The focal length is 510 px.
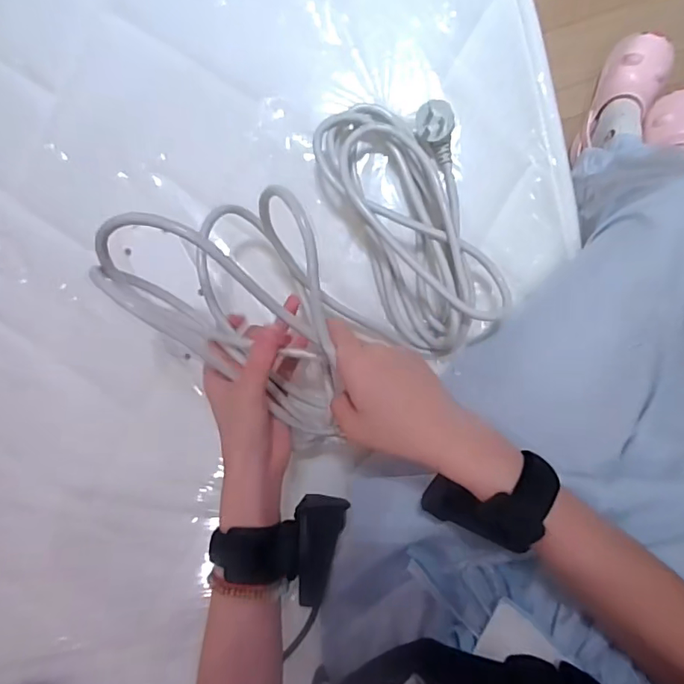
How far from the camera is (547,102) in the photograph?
461mm

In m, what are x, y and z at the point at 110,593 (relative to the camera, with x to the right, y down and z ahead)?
(-0.235, 0.255, 0.519)

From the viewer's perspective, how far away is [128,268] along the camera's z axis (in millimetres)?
458

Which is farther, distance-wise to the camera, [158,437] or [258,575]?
[158,437]

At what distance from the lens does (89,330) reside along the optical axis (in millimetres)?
488

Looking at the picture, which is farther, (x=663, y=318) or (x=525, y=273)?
(x=525, y=273)

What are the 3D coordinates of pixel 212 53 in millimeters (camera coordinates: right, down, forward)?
(-119, -266, 471)

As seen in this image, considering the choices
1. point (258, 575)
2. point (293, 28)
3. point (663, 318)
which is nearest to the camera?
point (258, 575)

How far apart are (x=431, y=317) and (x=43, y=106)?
0.422m

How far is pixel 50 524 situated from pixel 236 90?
18.20 inches

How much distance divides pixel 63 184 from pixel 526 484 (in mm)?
481

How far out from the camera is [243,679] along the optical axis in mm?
338

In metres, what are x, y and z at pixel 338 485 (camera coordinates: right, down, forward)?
(-0.003, 0.137, 0.488)

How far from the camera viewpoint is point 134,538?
51.9cm

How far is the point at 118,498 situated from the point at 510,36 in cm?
56.9

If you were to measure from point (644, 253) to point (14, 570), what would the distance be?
66.9cm

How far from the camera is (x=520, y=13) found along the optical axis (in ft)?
1.509

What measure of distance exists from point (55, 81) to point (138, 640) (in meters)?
0.559

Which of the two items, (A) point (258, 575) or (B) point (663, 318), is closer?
(A) point (258, 575)

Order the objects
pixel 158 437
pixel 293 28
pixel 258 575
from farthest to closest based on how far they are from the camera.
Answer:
pixel 158 437
pixel 293 28
pixel 258 575

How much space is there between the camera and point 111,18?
1.600 ft

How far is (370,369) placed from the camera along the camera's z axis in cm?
34.9

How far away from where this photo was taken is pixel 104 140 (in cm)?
48.2
